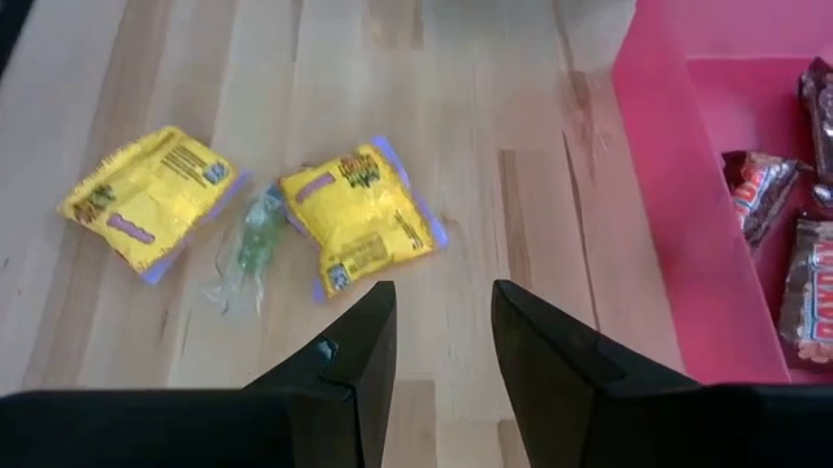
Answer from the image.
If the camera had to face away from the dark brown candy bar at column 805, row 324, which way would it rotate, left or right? Left.
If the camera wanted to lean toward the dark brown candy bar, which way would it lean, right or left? Right.
